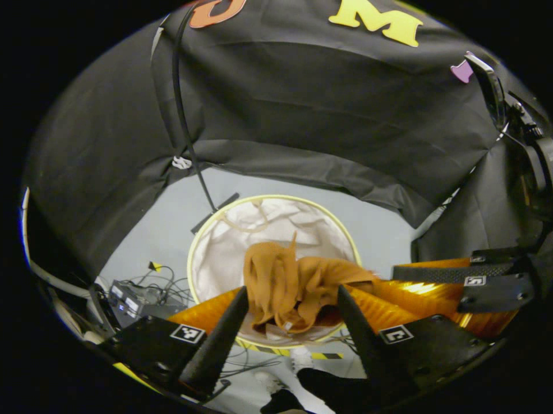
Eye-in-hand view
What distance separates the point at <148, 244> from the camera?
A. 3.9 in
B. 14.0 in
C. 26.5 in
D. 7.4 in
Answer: C
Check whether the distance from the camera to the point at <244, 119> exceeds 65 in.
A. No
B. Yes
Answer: A
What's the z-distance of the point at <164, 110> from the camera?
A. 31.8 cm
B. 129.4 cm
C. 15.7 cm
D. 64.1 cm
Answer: D
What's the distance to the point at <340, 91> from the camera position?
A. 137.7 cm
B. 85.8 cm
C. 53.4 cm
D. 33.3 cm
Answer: C
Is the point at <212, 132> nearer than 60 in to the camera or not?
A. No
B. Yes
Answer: B
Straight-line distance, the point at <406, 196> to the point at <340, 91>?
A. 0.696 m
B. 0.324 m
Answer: A
